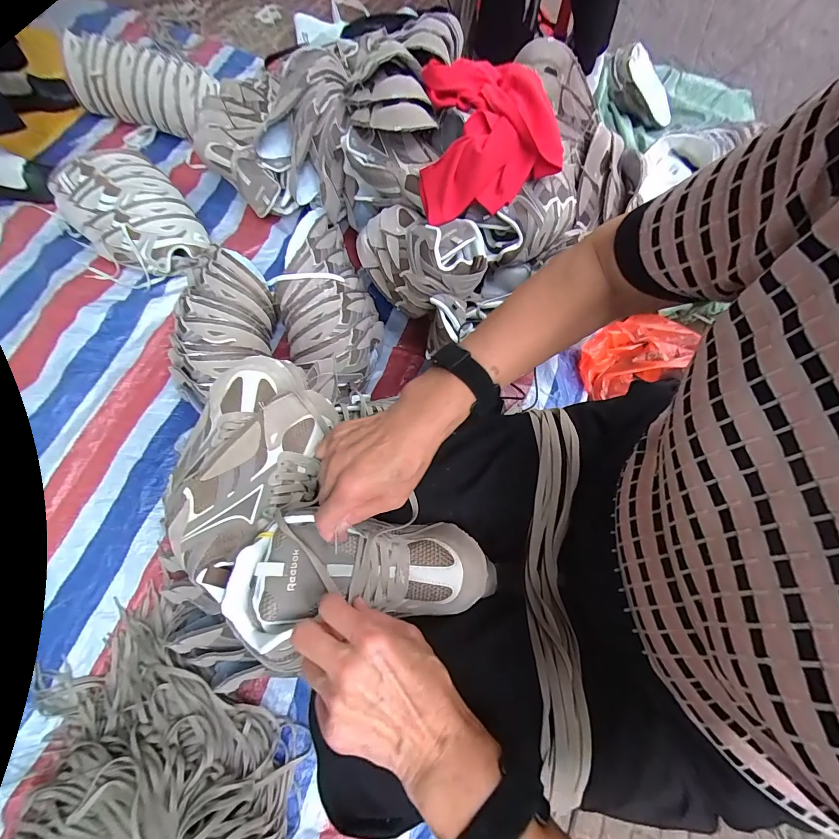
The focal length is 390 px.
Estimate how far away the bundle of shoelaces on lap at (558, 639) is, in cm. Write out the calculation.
Edges: (548, 409), (566, 818)
Real span ≈ 40.3 cm
Span in pixels = √((566 − 548)² + (818 − 409)²) = 409 px
Depth = focal length × real span ÷ span in pixels = 390 × 40.3 ÷ 409 = 38.4 cm
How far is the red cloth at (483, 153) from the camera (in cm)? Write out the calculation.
Edges: (491, 63), (491, 214)
Real span ≈ 23.9 cm
Span in pixels = 214 − 63 = 151 px
Depth = focal length × real span ÷ span in pixels = 390 × 23.9 ÷ 151 = 61.7 cm
